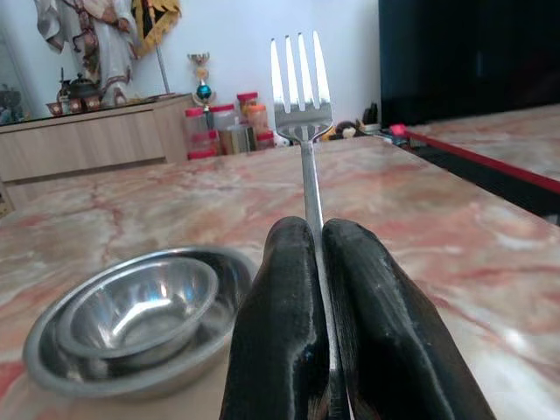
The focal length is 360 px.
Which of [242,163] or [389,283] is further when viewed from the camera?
[242,163]

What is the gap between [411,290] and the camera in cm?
6.6

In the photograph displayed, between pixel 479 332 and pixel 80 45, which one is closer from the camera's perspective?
pixel 479 332

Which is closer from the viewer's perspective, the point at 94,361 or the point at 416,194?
the point at 94,361

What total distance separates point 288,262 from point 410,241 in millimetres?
366

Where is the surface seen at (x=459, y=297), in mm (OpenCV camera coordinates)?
(158, 79, 301)

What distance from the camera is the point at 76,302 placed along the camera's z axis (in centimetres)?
29.7

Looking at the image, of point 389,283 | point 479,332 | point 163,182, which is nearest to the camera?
point 389,283

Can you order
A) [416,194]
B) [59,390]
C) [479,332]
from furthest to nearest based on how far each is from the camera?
[416,194], [479,332], [59,390]

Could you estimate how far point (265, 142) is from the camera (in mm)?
1532

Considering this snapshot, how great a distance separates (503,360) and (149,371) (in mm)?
231

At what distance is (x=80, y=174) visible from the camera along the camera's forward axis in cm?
115.5

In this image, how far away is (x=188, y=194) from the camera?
2.308 ft

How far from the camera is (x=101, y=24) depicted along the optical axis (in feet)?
4.23

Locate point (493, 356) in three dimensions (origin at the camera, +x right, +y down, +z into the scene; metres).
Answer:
(0.150, 0.104, 0.239)

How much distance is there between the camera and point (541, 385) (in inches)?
8.44

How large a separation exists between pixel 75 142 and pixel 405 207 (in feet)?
3.41

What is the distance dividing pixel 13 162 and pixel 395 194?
1185 mm

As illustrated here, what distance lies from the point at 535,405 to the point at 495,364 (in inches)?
1.25

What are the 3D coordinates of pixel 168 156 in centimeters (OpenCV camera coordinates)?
(-35.5, -16.2, 116.4)

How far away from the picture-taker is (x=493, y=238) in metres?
0.39

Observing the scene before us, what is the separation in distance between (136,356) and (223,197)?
1.432 feet

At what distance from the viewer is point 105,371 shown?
0.748 ft
